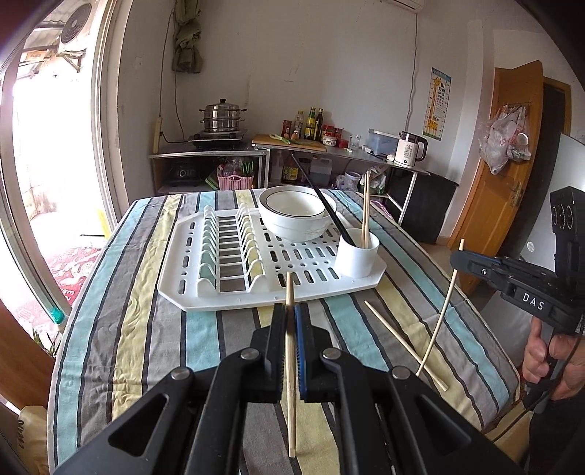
The distance from the camera to the steamer pot near (222, 117) is 45.7 inches.
The distance from the camera to the white cup near (356, 256) is 13.7 inches.
The distance from the camera to the kettle near (411, 148) is 47.0 inches.
The distance from the camera to the white drying rack near (204, 292) is 11.8 inches.
The distance from the camera to point (183, 129) is 56.9 inches.
The distance from the camera to point (219, 183) is 50.7 inches.
